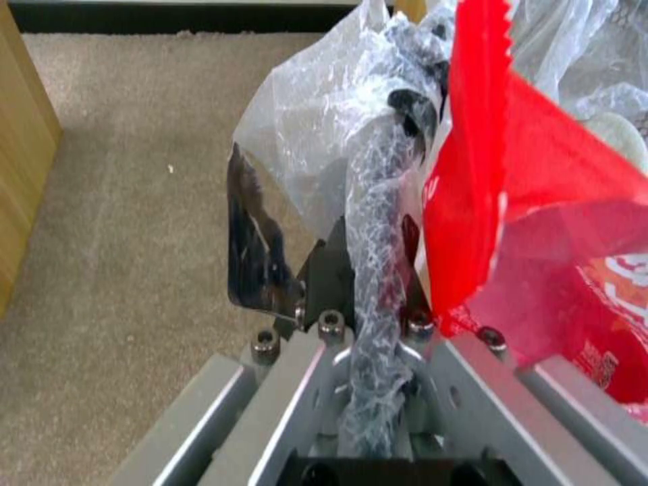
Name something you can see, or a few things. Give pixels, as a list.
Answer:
- crinkly clear bag (318, 136)

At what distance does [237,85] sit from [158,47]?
202mm

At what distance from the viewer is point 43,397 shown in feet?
1.145

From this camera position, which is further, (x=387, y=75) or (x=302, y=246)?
(x=302, y=246)

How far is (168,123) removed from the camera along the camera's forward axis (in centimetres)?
60.3

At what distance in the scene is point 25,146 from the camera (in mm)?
457

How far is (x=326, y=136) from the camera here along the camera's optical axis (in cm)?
13.0

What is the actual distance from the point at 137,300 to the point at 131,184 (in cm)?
17.1

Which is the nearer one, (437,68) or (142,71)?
(437,68)

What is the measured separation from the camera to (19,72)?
455mm

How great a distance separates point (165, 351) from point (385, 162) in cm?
36.4

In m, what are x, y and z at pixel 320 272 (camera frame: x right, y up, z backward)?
(-0.002, -0.007, -0.120)

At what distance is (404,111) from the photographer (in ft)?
0.388

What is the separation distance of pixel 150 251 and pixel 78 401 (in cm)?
16.3

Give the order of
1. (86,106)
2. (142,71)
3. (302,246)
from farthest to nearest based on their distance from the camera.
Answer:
1. (142,71)
2. (86,106)
3. (302,246)

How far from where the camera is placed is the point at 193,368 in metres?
0.383

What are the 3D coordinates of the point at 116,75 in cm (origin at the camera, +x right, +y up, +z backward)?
(-41.5, 25.2, -65.0)

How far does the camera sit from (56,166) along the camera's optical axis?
517 mm
